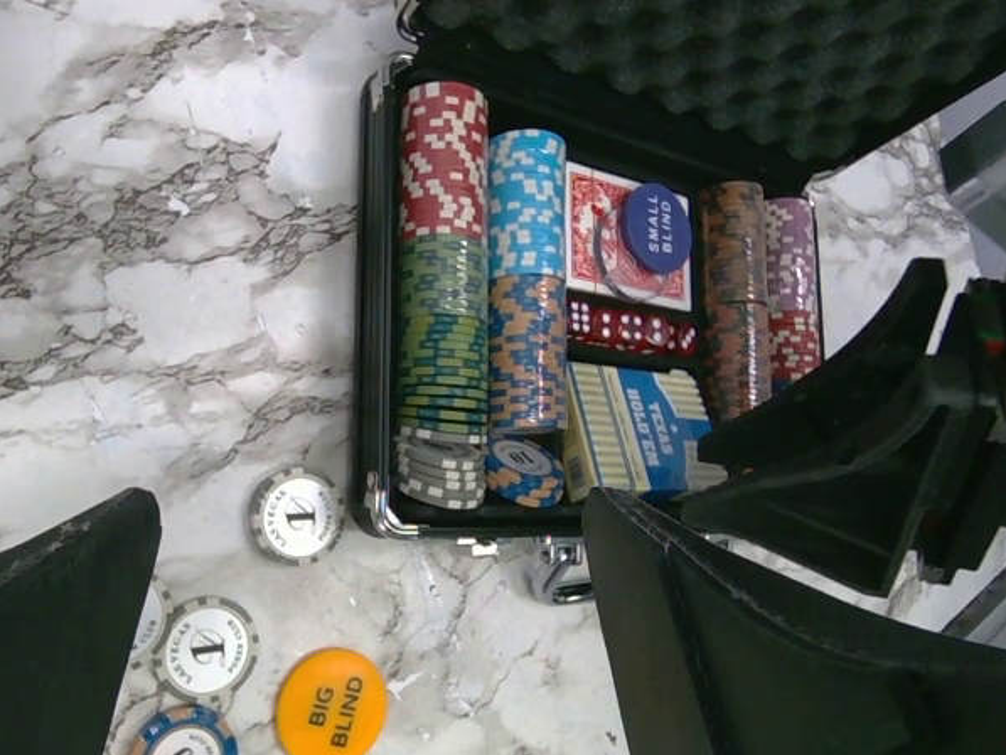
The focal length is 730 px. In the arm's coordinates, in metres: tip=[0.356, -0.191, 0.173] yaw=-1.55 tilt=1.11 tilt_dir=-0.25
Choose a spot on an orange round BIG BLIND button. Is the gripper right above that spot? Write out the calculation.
Orange round BIG BLIND button: pixel (331, 715)
Spot straight below the gripper: (198, 520)
Gap right in the picture: about 0.056 m
Gap up in the picture: about -0.080 m
Picture right, in the arm's axes = (cos(yaw), sin(yaw)) = (cos(-1.55), sin(-1.55)) = (0.021, -1.000)
Picture up, in the arm's axes = (-sin(yaw), cos(yaw)) = (1.000, 0.021)
Move = gap right * picture right + gap up * picture up = 0.056 * (0.021, -1.000) + (-0.080) * (1.000, 0.021) = (-0.079, -0.058) m
Target = tip + move = (0.356, -0.191) + (-0.079, -0.058) = (0.277, -0.249) m
Distance to move = sqrt((-0.079)^2 + (-0.058)^2) = 0.098 m
Lined up (within 0.02 m)? 0.098 >= 0.02, so no
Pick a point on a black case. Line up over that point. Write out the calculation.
Black case: pixel (698, 93)
Spot straight below the gripper: (198, 520)
Gap right in the picture: about 0.230 m
Gap up in the picture: about 0.215 m
Picture right, in the arm's axes = (cos(yaw), sin(yaw)) = (cos(-1.55), sin(-1.55)) = (0.021, -1.000)
Picture up, in the arm's axes = (-sin(yaw), cos(yaw)) = (1.000, 0.021)
Move = gap right * picture right + gap up * picture up = 0.230 * (0.021, -1.000) + 0.215 * (1.000, 0.021) = (0.220, -0.225) m
Target = tip + move = (0.356, -0.191) + (0.220, -0.225) = (0.576, -0.416) m
Distance to move = sqrt(0.220^2 + (-0.225)^2) = 0.315 m
Lined up to begin with (within 0.02 m)? 0.315 >= 0.02, so no
